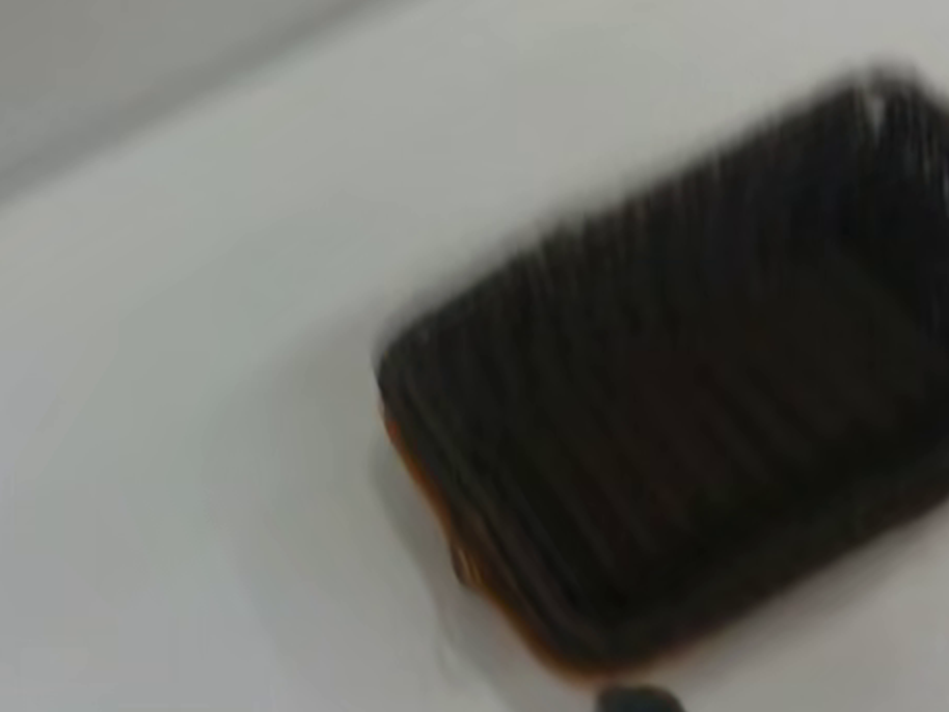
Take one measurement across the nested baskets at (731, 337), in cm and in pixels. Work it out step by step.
Physical size ≈ 18.9 cm
Edge pixels: (649, 188), (849, 549)
Size in pixels = √((849 − 649)² + (549 − 188)²) = 413 px
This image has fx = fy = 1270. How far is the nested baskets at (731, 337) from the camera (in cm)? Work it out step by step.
Distance = focal length × physical size ÷ size in pixels = 1270 × 18.9 ÷ 413 = 58.1 cm
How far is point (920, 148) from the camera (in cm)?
60.4
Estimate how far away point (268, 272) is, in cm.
71.5
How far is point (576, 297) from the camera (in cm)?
60.2
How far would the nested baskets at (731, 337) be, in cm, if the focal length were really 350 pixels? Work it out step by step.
Distance = focal length × physical size ÷ size in pixels = 350 × 18.9 ÷ 413 = 16.0 cm
